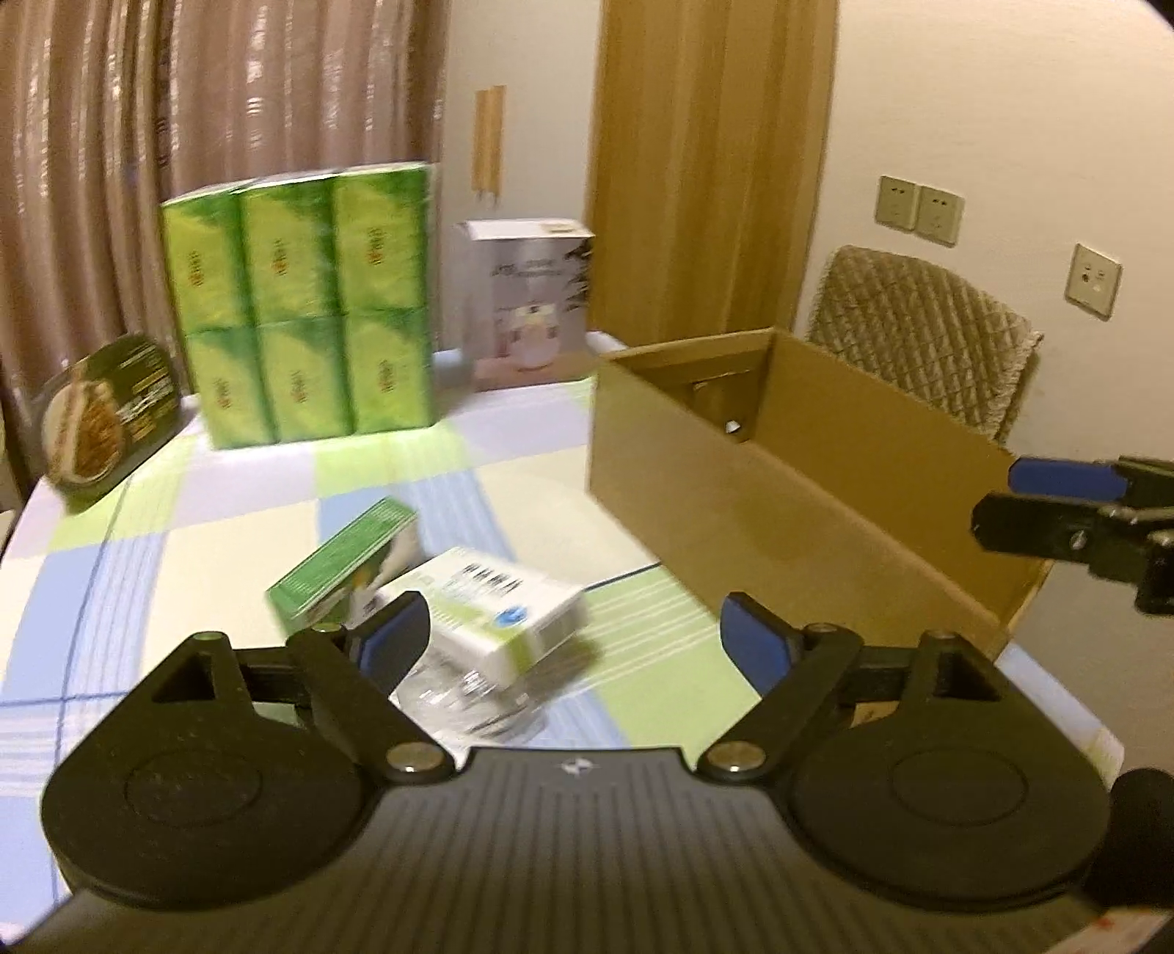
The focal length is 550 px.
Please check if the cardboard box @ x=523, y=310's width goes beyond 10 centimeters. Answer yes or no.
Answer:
Yes
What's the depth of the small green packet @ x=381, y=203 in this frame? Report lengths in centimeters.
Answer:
40.6
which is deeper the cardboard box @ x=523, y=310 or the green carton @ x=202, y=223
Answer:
cardboard box
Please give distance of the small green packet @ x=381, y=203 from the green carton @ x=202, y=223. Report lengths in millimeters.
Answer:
165
